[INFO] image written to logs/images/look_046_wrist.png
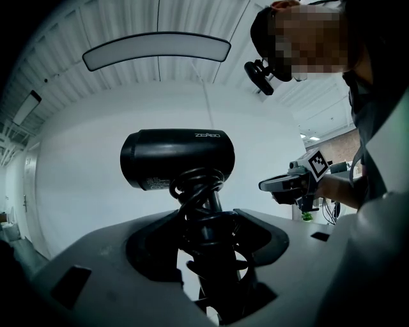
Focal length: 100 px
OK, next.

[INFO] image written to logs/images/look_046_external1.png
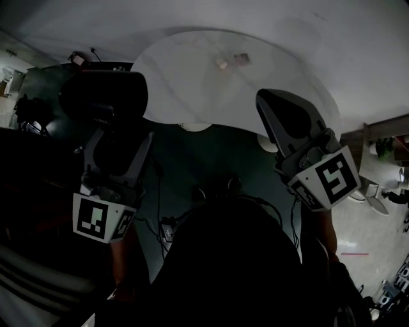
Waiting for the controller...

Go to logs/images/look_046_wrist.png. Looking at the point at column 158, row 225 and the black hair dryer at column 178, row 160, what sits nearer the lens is the point at column 158, row 225.
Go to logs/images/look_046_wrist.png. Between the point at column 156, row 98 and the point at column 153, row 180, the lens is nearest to the point at column 153, row 180.
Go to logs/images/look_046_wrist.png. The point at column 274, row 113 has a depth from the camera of 125cm.
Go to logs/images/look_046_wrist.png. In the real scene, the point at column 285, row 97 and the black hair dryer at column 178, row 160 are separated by 215cm, point to point.
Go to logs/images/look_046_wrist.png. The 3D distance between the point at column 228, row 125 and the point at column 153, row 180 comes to 102cm.
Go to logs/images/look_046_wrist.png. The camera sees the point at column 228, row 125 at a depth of 97cm.
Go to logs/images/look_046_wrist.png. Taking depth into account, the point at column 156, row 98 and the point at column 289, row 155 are 187cm apart.
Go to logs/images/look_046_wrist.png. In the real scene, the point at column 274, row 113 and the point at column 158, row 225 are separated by 184cm, point to point.
